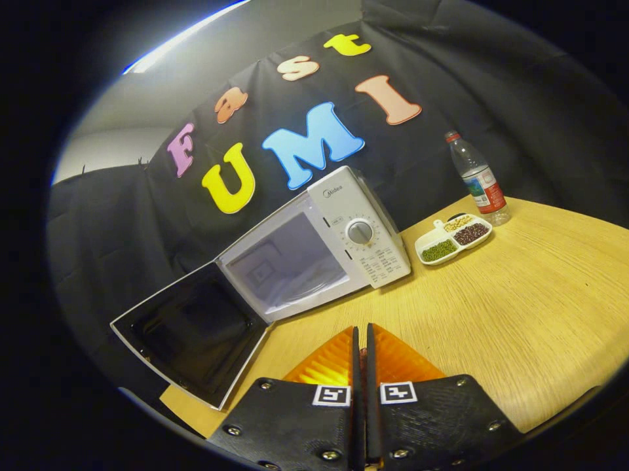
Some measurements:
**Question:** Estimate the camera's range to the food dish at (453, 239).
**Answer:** around 0.336 meters

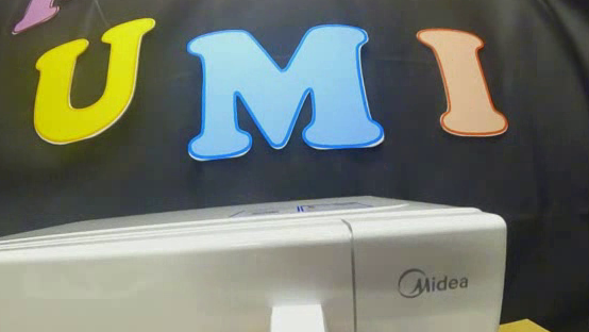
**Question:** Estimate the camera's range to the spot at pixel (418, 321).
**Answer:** around 0.122 meters

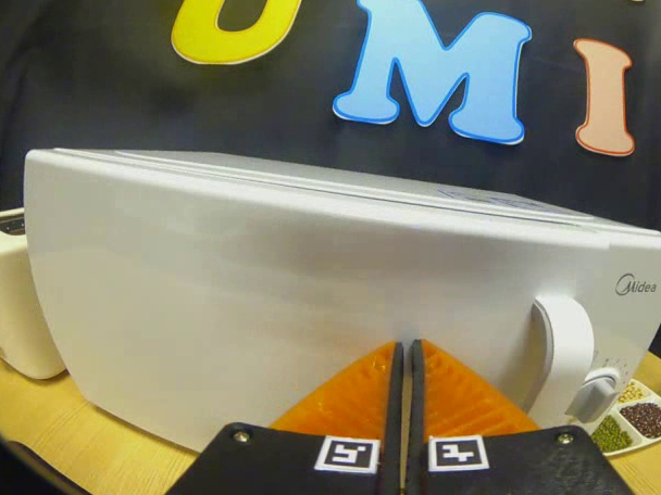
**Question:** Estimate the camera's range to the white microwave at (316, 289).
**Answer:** around 0.139 meters

